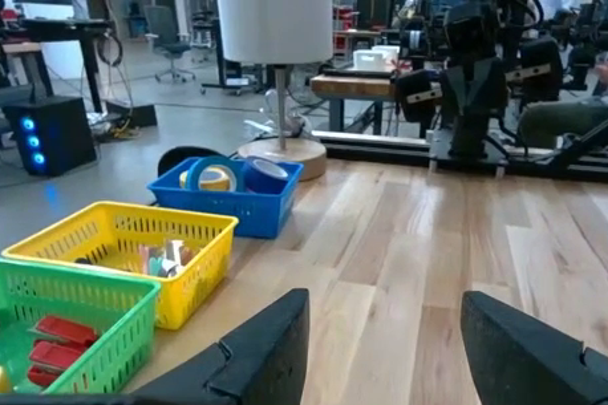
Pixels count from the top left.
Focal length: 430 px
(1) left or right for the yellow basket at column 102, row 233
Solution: The lateral correction needed for the yellow basket at column 102, row 233 is to the left.
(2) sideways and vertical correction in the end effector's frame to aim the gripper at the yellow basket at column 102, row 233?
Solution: In the gripper's frame, pointing the fingers straight at the yellow basket at column 102, row 233 calls for a shift of 10.0 inches to the left and 3.1 inches down.
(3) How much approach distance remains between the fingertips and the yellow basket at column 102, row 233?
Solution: The remaining forward travel before the fingers are even with the yellow basket at column 102, row 233 is 11.9 inches.
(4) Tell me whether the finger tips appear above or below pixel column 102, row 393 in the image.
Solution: The finger tips appear above pixel column 102, row 393 in the image.
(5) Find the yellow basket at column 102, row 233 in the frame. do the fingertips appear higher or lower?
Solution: The fingertips are lower in the frame.
